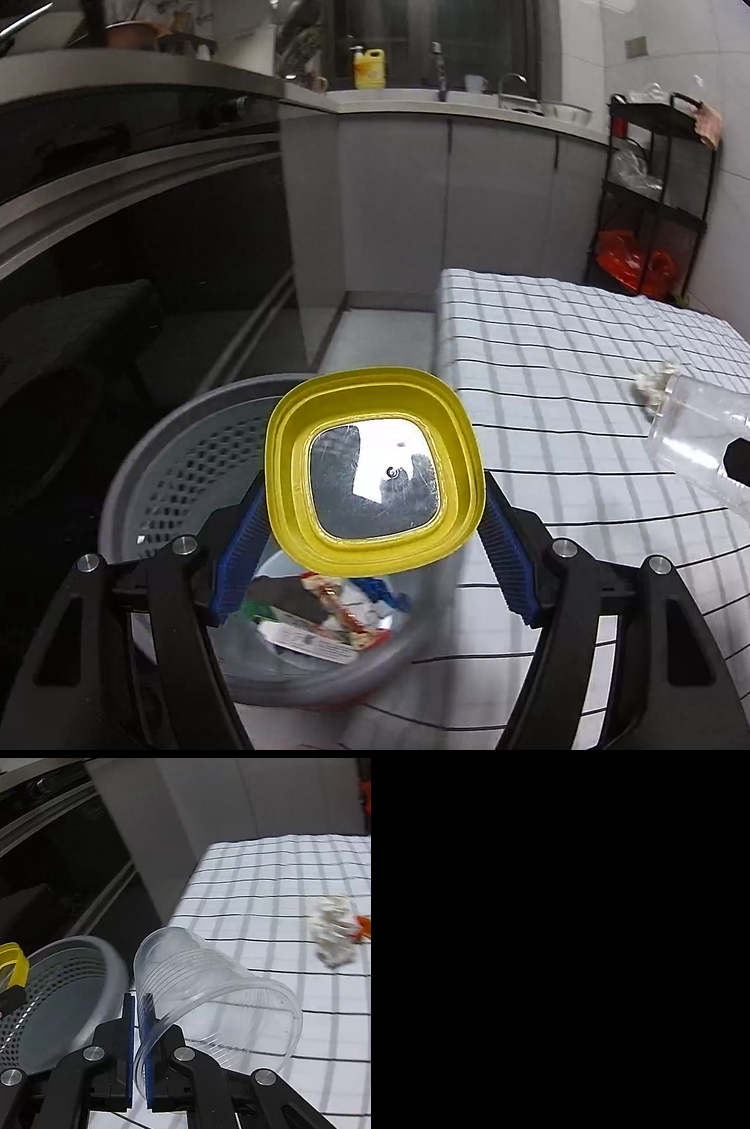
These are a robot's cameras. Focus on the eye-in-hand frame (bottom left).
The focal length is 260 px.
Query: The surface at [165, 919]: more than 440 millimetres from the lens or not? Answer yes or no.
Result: Yes
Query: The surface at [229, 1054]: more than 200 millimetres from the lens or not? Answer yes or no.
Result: No
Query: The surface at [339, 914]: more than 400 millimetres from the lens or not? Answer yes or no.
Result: No
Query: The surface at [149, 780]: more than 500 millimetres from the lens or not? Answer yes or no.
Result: Yes
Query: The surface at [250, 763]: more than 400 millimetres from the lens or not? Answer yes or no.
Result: Yes
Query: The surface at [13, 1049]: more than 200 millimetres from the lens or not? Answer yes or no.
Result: Yes
